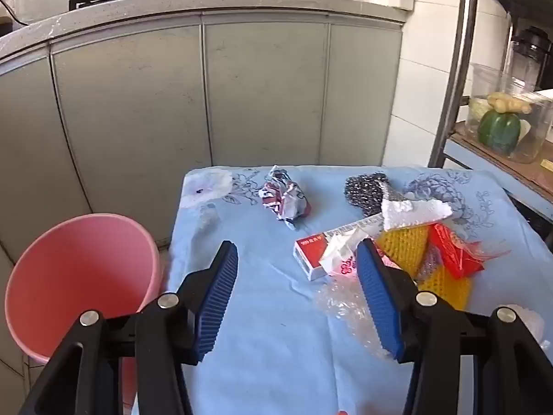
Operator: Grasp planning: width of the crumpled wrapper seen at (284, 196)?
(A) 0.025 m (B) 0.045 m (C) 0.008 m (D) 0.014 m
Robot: B
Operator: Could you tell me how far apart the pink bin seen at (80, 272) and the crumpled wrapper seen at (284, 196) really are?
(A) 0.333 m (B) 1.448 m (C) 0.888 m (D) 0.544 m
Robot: A
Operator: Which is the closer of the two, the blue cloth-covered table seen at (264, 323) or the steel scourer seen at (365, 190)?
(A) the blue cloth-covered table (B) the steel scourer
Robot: A
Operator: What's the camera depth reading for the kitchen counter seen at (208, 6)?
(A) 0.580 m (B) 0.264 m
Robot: A
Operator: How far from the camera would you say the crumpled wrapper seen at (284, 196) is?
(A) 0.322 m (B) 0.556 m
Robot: A
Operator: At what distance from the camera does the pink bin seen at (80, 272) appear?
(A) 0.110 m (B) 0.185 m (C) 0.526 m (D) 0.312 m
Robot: D
